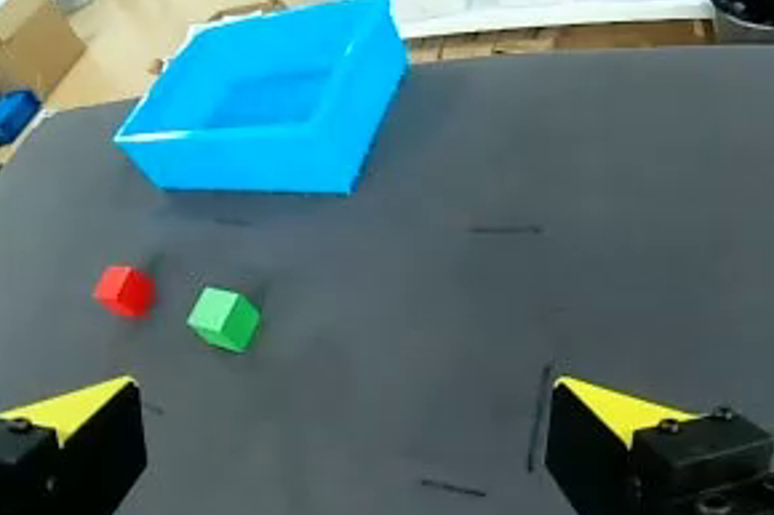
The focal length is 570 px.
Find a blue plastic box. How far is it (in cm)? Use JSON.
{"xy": [273, 102], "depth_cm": 54.3}
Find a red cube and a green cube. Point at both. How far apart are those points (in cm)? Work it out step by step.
Red cube: at (124, 289), depth ≈ 40.4 cm
Green cube: at (225, 316), depth ≈ 34.2 cm
Gap across the image ≈ 9.9 cm
Depth gap = 40.4 - 34.2 = 6.2 cm
Distance = sqrt(gap across the image^2 + depth gap^2) = sqrt(9.9^2 + 6.2^2) = 11.7 cm
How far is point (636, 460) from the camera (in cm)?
7.1
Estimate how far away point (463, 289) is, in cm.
32.4
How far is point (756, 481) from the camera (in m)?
0.06
